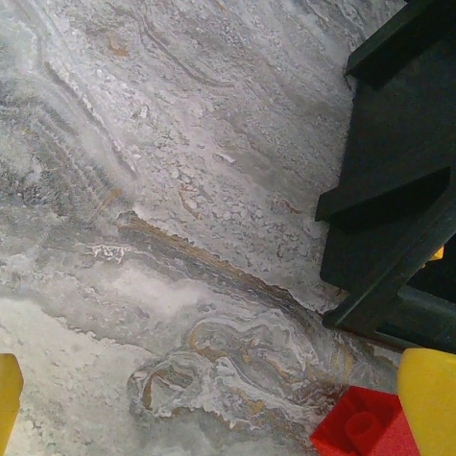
In the left-right direction, how far is the red lego located at (366, 427) from the fingers?
Right by 0.061 m

The red lego located at (366, 427) - up or down from the gripper's centerline in the wrist image?
Down

